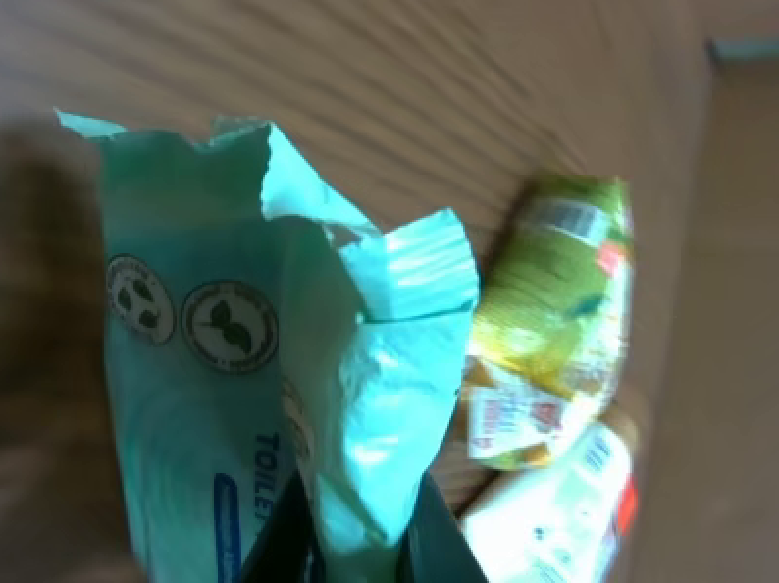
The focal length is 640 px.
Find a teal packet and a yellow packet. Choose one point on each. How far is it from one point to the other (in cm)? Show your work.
Teal packet: at (291, 315), depth ≈ 7.6 cm
Yellow packet: at (548, 346), depth ≈ 25.7 cm
Offset in the image plane ≈ 8.8 cm
Depth offset = 25.7 - 7.6 = 18.1 cm
Total distance = √(offset in the image plane² + depth offset²) = √(8.8² + 18.1²) = 20.1 cm
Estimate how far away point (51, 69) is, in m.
0.12
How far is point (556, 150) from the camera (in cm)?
33.8
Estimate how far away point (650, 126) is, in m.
0.51
